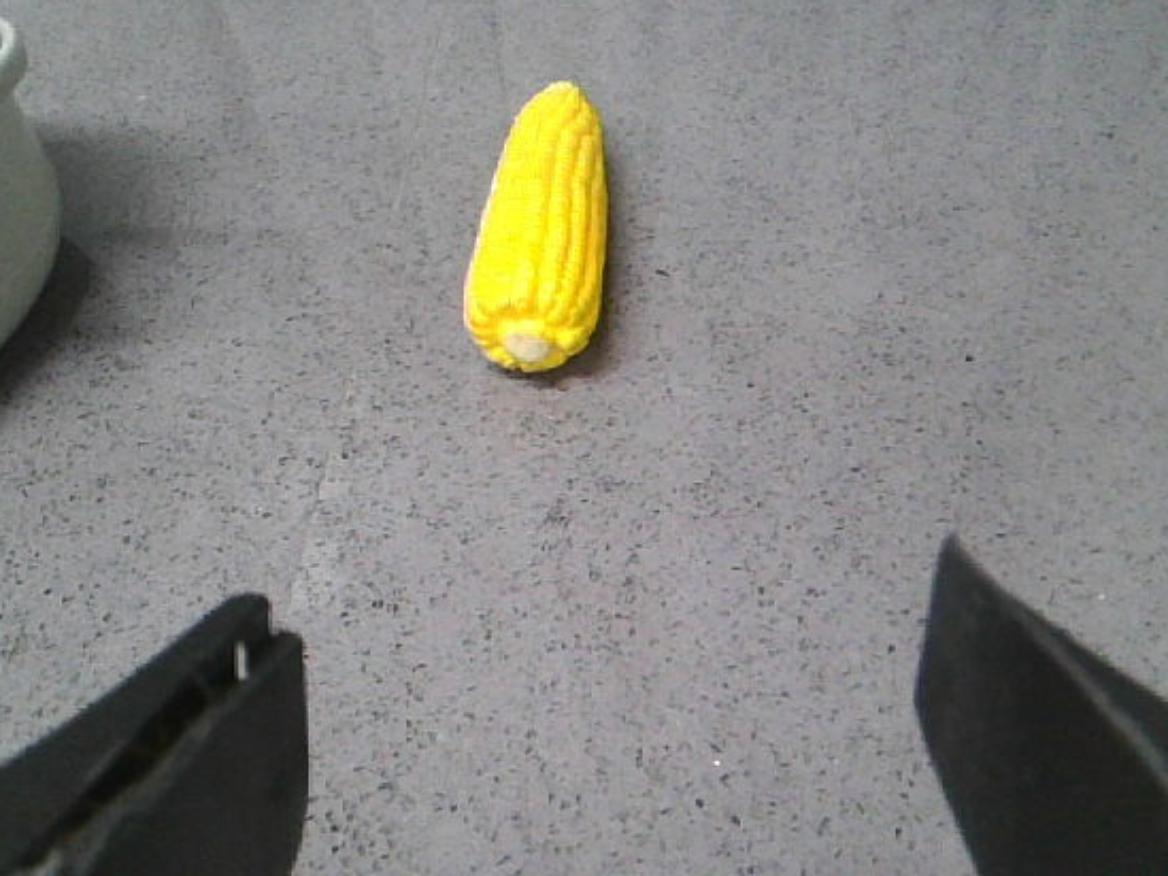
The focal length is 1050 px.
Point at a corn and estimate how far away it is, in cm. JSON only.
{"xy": [532, 288], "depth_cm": 37.6}
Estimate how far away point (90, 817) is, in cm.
7.4
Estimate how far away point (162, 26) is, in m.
0.634
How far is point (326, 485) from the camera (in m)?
0.371
